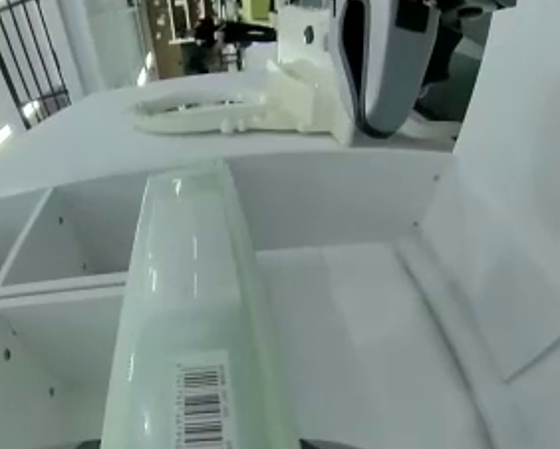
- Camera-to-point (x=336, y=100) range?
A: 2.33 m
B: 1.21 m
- B
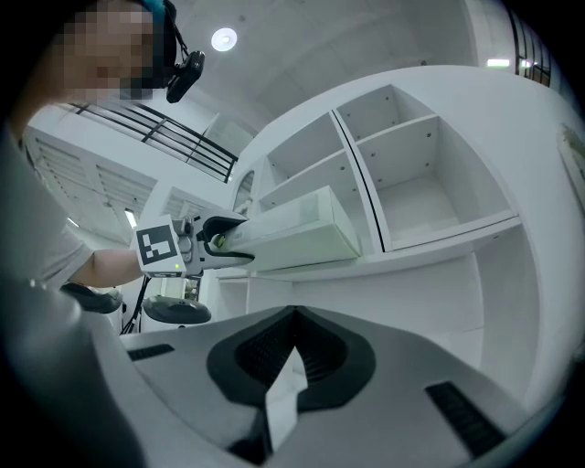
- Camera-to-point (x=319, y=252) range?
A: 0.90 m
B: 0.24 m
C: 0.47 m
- B
